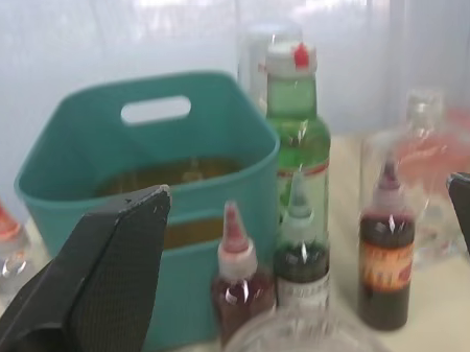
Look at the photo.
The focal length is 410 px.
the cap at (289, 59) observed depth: 12.2 in.
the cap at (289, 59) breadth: 1.5 in.
